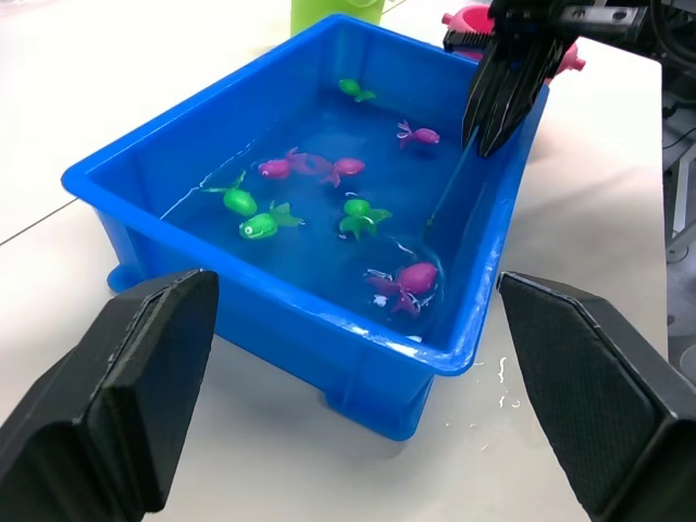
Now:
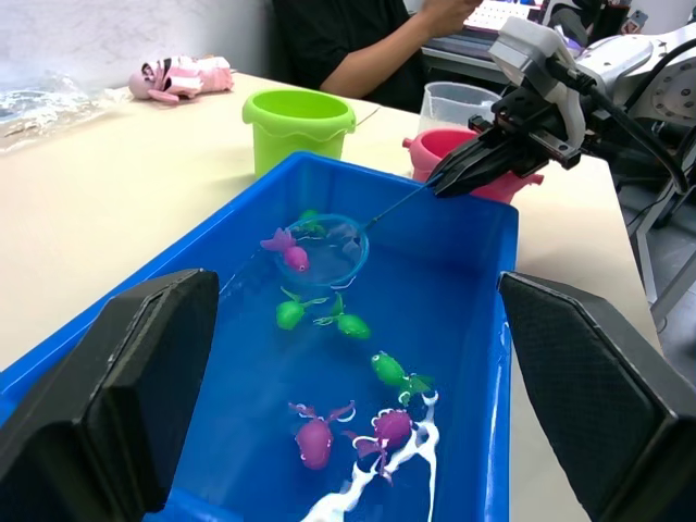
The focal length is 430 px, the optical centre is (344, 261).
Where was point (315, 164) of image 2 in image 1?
[353, 28]
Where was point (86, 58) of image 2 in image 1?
out of view
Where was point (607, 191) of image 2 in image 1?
[653, 95]
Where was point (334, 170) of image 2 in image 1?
[371, 34]
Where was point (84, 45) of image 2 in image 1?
out of view
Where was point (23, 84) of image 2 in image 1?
out of view
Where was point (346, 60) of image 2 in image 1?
out of view
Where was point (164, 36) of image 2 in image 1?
out of view
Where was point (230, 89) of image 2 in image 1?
out of view
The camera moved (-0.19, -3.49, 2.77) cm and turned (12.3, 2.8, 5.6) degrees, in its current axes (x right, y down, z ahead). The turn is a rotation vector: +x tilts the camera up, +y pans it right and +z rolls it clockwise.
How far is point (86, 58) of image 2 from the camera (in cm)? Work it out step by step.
In image 1: out of view, so can't triangulate
Estimated depth ≈ 69.8 cm
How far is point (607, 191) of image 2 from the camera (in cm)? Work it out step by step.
In image 1: (653, 95)
Lens distortion: too large to triangulate
Estimated depth ≈ 59.1 cm
